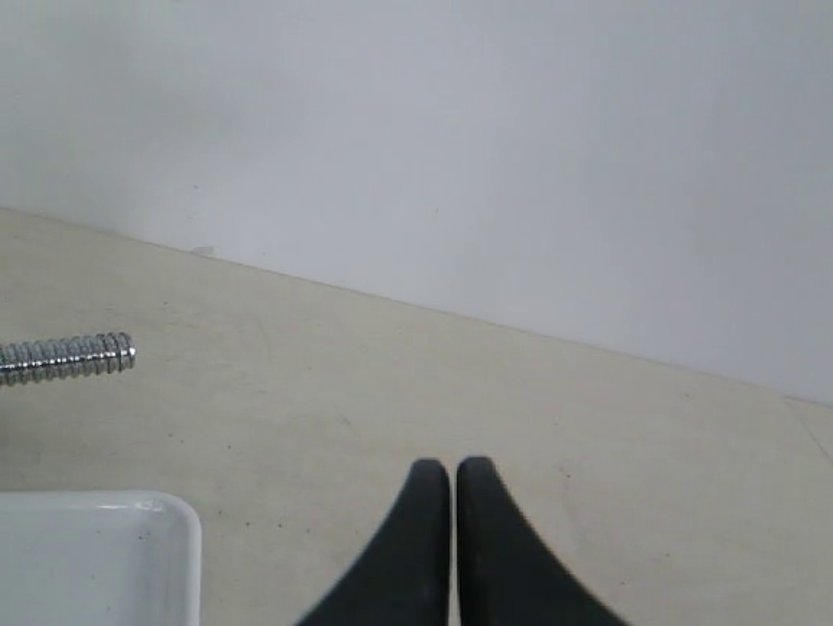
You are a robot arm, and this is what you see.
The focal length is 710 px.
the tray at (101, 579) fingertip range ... 0.292 m
